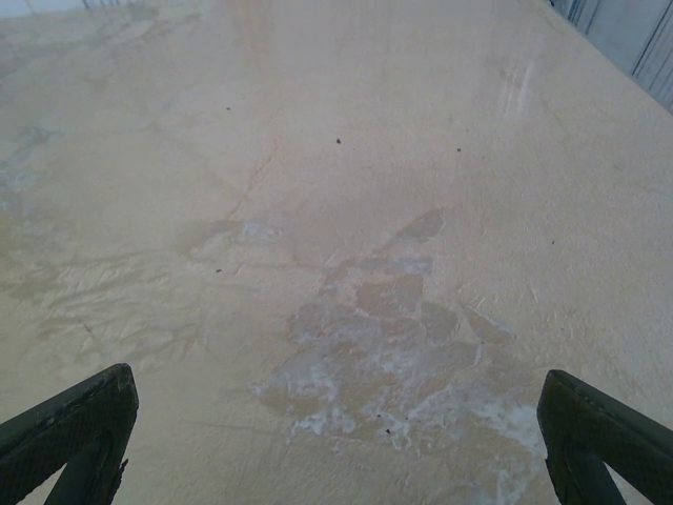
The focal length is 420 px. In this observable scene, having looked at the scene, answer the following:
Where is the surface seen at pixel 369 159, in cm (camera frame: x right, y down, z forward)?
(1.9, -4.9, 22.6)

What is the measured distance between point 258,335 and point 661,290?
164mm

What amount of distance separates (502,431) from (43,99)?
33.8cm

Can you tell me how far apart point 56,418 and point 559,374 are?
3.82 inches

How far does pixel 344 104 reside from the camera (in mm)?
258

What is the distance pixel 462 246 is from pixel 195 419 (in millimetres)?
130

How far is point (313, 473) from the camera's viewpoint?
13.4 cm

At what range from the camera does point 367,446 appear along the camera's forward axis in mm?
138

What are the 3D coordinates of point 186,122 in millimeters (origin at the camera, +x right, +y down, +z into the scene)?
(-92, -79, 257)

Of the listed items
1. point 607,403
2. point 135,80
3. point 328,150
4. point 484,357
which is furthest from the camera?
point 135,80

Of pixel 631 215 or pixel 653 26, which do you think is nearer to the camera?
pixel 631 215

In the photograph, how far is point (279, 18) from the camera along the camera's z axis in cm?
33.6

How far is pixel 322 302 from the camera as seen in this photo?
0.173 metres

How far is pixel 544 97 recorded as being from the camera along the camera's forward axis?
9.87 inches

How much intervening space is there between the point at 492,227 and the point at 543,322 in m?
0.050

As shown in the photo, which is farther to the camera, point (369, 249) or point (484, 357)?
point (369, 249)

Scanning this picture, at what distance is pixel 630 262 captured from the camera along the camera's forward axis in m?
0.175

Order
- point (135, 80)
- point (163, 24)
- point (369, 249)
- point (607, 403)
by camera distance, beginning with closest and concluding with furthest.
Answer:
point (607, 403) < point (369, 249) < point (135, 80) < point (163, 24)

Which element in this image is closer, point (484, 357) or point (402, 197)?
point (484, 357)

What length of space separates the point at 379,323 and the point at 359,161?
0.098 meters

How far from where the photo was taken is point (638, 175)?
20.6cm

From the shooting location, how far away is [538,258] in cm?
17.9

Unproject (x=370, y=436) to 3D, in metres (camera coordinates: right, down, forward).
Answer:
(0.012, 0.063, 0.140)
